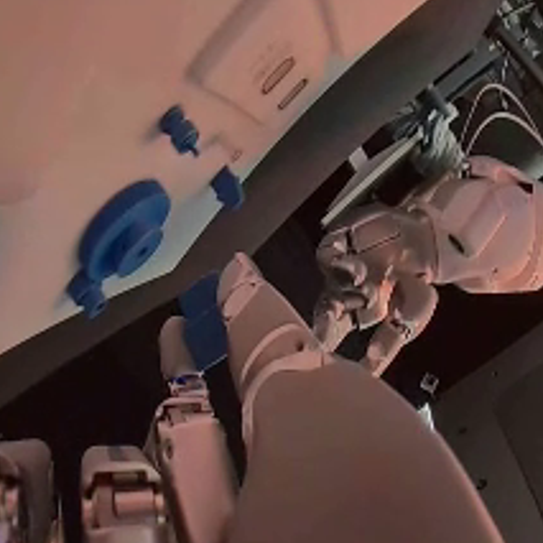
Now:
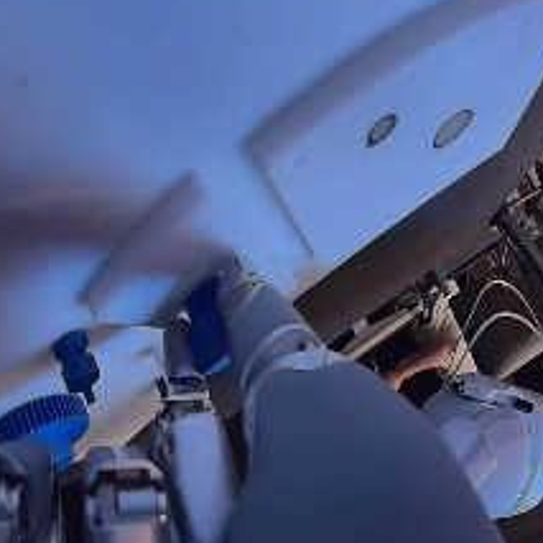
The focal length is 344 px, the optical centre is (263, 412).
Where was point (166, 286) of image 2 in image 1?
[248, 60]
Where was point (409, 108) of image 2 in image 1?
out of view
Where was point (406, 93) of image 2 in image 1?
out of view
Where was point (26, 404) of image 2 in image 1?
[125, 188]
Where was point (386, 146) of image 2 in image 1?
out of view
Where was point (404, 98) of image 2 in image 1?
out of view
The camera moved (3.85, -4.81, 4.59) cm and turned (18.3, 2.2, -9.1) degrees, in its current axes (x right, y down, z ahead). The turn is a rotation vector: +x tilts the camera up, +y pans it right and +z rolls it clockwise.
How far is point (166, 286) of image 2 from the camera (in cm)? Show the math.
In image 1: (248, 60)
Lens distortion: too large to triangulate
Estimated depth ≈ 11.5 cm
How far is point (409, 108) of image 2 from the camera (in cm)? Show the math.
In image 1: out of view, so can't triangulate
Estimated depth ≈ 9.2 cm
